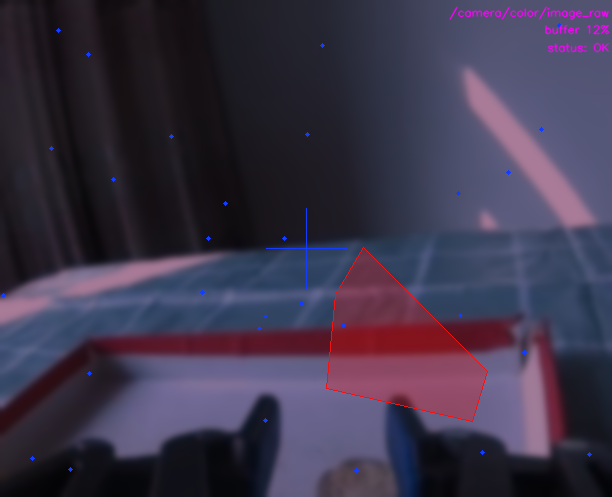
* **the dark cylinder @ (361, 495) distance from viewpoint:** 7.4 inches
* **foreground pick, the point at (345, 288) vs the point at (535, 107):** The point at (345, 288)
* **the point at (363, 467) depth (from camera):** 8.1 inches
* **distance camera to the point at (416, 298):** 17.3 inches
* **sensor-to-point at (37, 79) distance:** 37.2 inches
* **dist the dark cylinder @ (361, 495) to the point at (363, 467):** 0.7 inches
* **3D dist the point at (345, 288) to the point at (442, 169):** 27.8 inches
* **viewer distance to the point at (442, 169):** 44.1 inches
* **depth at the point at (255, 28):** 49.4 inches
